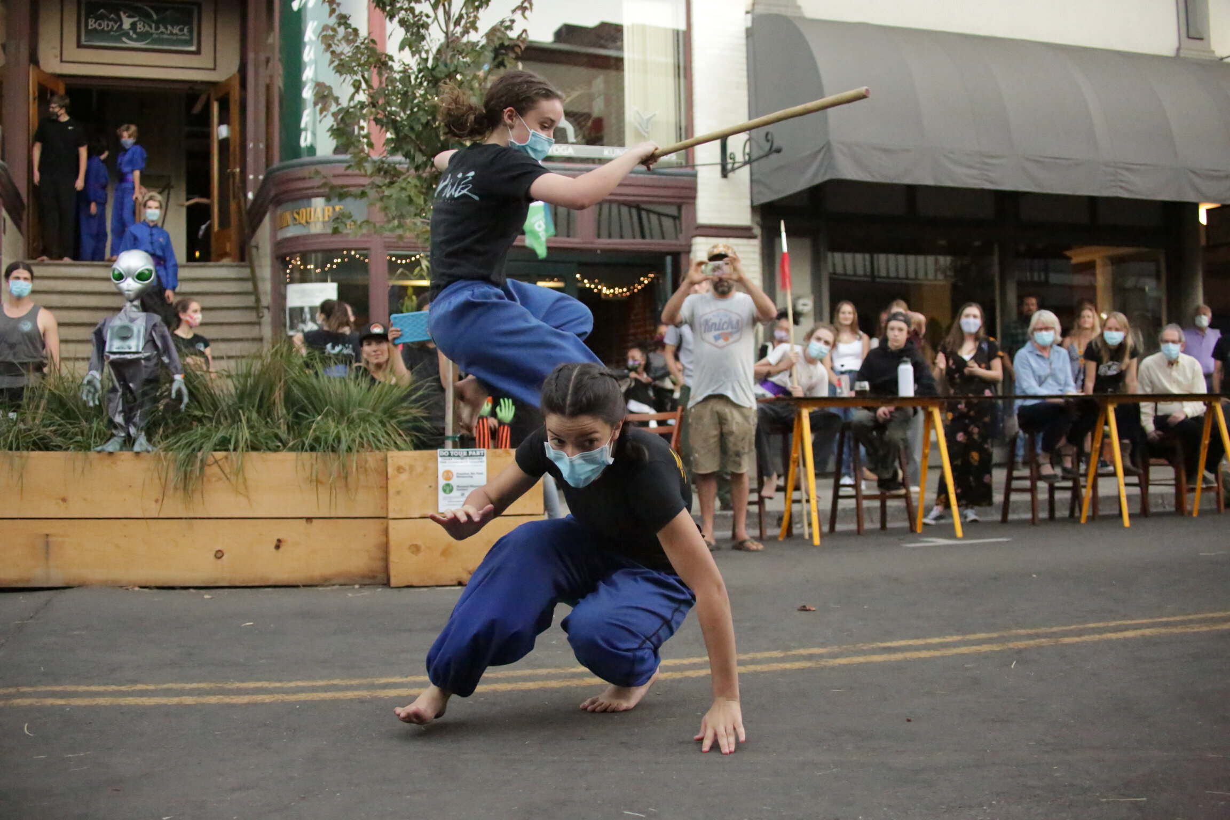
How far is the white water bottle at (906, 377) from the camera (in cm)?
875.0
